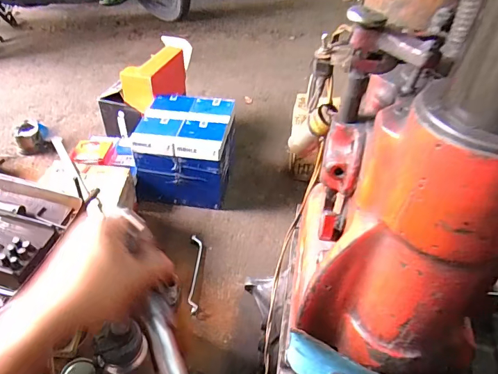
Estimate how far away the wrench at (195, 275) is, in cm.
96.0
